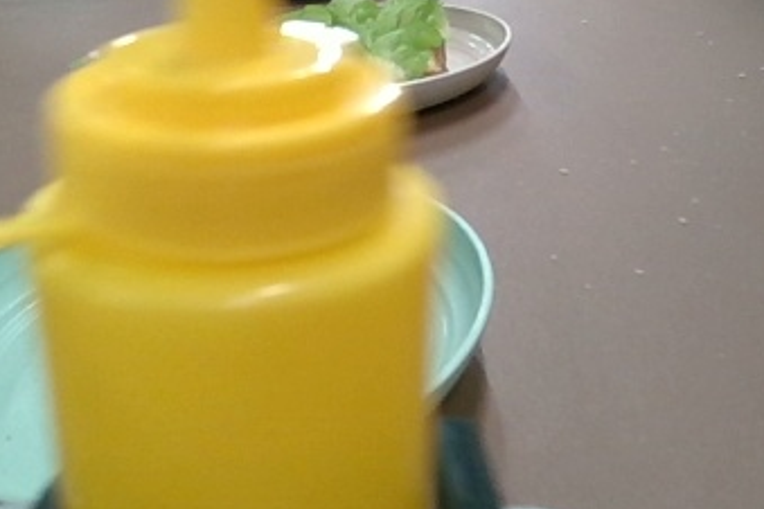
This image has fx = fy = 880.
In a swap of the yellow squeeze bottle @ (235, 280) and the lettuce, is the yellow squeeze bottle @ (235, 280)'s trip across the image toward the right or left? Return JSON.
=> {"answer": "right"}
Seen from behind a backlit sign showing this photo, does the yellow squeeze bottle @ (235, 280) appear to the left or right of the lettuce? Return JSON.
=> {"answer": "right"}
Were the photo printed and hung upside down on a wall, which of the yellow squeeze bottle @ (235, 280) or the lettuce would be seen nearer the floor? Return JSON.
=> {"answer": "the lettuce"}
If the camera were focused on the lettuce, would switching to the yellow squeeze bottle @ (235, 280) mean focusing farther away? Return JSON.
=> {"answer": "no"}
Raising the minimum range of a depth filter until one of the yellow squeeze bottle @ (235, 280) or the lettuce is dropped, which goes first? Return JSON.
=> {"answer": "the yellow squeeze bottle"}
